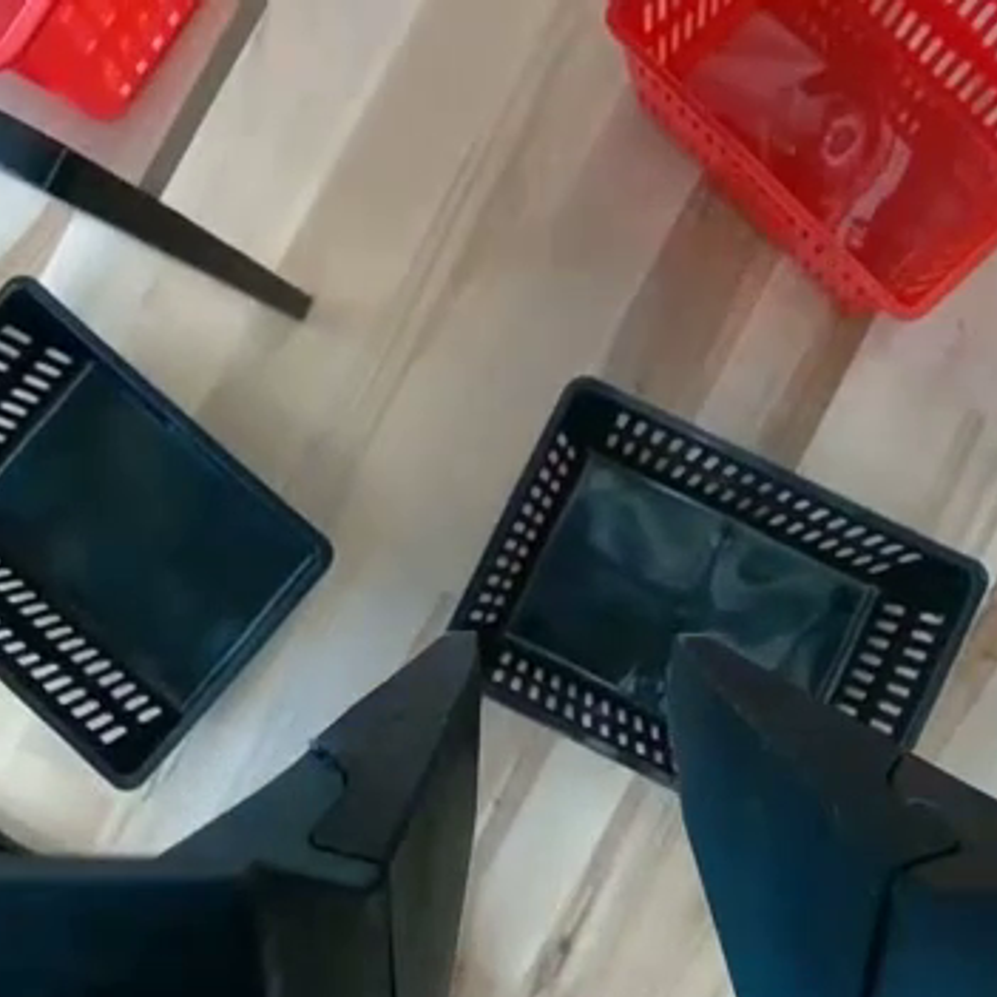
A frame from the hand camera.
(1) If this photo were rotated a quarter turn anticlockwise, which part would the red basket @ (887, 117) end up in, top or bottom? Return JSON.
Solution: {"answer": "top"}
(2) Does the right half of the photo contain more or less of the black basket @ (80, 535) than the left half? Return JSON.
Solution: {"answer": "less"}
